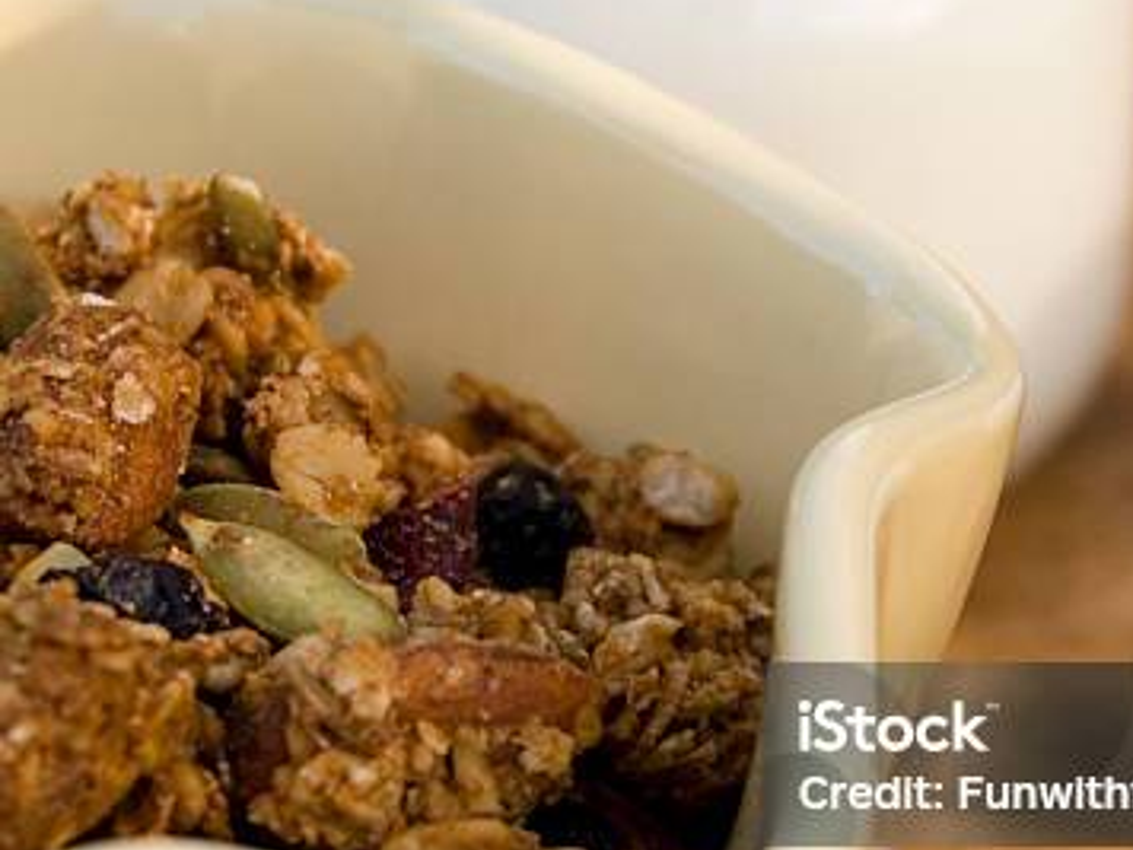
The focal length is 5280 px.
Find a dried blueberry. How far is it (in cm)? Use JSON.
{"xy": [151, 593], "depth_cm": 35.5}
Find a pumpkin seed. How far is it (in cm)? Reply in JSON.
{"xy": [284, 584], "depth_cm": 36.1}
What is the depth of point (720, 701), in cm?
36.3
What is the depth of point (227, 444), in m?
0.388
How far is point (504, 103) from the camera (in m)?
0.403
